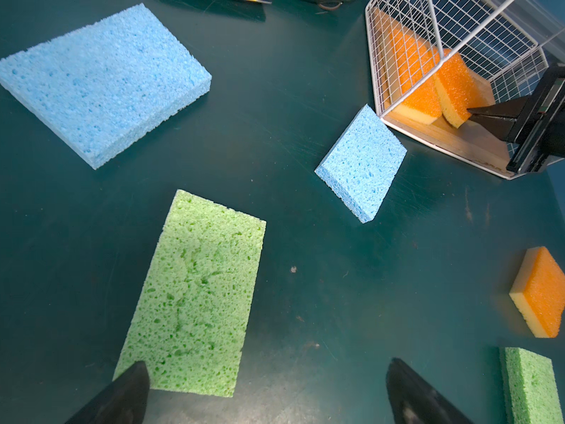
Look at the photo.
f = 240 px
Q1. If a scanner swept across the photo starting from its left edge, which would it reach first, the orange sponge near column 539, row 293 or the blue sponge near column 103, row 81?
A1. the blue sponge

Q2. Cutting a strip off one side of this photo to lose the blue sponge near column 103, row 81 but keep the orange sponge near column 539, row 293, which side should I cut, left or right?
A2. left

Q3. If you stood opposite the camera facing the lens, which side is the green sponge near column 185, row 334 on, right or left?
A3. right

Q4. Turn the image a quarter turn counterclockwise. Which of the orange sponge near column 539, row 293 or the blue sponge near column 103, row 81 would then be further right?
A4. the orange sponge

